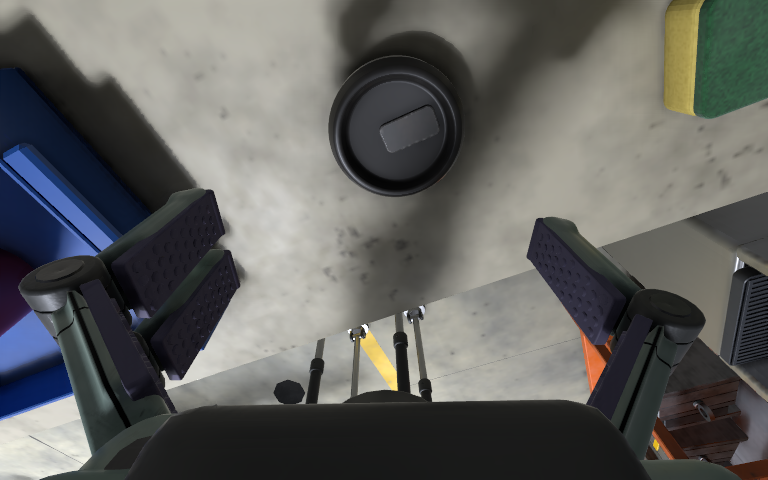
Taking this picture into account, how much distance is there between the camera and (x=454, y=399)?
5.994ft

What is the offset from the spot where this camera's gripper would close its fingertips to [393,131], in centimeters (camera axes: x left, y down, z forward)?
(-0.7, -6.3, 6.2)

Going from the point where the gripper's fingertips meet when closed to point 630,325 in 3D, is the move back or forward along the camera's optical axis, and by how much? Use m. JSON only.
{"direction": "back", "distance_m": 0.053}

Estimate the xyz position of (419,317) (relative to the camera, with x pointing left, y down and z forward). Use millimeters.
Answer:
(-150, 326, 1397)

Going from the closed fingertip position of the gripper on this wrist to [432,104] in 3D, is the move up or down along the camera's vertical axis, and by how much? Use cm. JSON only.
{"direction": "up", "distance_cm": 7.7}

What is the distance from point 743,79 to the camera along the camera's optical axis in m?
0.178

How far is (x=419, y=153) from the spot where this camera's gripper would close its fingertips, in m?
0.093

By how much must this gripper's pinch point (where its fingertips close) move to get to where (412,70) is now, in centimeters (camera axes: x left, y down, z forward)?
(-1.6, -8.8, 4.1)

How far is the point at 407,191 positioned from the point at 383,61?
0.243ft

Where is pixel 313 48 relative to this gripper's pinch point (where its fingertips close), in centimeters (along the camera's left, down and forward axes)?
(4.0, -11.1, 6.1)

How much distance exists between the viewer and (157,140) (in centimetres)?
21.9

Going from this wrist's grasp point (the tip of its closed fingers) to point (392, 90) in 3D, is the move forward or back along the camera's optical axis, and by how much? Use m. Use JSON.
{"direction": "forward", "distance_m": 0.053}

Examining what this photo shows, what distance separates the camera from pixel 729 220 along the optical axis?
591mm

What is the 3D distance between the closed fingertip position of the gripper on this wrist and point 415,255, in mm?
143

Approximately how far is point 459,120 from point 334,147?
7.4cm

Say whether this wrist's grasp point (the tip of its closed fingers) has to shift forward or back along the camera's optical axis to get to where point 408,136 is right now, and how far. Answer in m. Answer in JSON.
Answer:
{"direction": "forward", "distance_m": 0.064}

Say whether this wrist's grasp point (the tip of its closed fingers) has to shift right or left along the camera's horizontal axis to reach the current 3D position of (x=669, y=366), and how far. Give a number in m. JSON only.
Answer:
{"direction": "right", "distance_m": 0.066}

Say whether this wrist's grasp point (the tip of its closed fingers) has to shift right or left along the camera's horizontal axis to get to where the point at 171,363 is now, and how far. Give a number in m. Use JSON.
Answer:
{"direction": "left", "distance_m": 0.061}

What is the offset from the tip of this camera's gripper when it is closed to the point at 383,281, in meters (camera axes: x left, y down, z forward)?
(-0.001, 0.036, 0.153)

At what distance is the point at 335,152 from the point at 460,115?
0.246 ft
